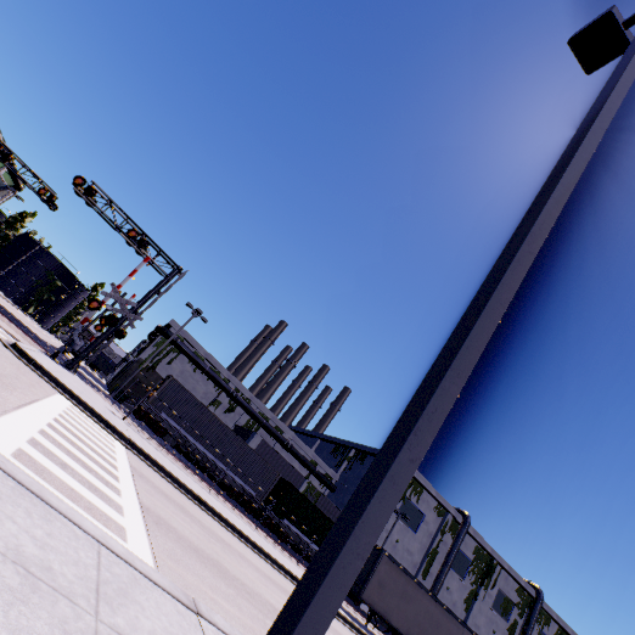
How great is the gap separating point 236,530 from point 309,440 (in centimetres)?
5344

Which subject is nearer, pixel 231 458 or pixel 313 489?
pixel 231 458

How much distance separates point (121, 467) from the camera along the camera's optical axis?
9451 mm

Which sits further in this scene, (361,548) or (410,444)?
(410,444)

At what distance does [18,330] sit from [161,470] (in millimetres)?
14572

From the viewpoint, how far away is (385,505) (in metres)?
2.28

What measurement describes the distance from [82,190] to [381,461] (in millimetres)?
26045

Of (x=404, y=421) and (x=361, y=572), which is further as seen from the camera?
(x=361, y=572)

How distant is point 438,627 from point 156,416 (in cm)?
2248

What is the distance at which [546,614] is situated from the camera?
187ft

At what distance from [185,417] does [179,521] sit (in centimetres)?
2165

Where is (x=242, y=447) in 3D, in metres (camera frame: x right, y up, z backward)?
(-6.14, -10.51, -31.32)

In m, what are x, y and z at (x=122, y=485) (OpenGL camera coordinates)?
(-4.03, -3.46, -7.79)

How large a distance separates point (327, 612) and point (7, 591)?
1.71 meters

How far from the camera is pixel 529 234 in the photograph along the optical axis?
10.8 feet

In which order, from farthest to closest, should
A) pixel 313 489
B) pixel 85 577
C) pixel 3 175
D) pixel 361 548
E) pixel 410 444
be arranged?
1. pixel 3 175
2. pixel 313 489
3. pixel 85 577
4. pixel 410 444
5. pixel 361 548

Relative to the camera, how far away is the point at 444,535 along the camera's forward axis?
50.1 metres

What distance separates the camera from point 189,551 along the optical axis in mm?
7255

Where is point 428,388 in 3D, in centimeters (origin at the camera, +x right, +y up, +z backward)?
(73, -47, -265)

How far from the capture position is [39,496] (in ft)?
11.0

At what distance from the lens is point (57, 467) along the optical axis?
18.3ft

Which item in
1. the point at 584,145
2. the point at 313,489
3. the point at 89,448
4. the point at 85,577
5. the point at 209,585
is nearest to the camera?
the point at 85,577

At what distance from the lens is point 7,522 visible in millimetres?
2593
